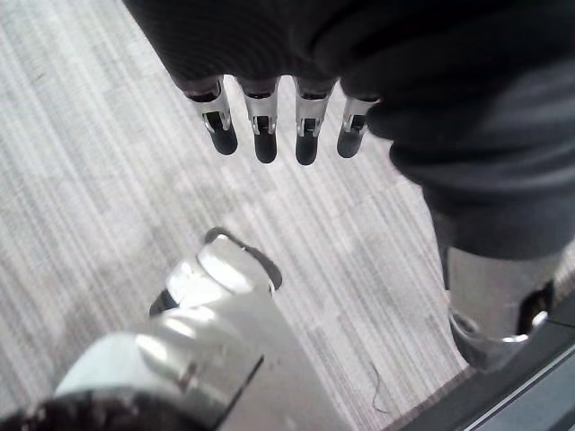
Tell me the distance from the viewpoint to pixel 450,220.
Maybe 6.9 cm.

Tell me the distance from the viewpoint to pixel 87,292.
Maybe 51.3 cm.

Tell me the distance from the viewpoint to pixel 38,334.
Maybe 48.9 cm.

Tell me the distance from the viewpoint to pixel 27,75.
Maybe 53.3 cm.

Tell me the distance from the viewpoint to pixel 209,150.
Maybe 57.9 cm.

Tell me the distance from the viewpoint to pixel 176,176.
Maybe 56.3 cm.

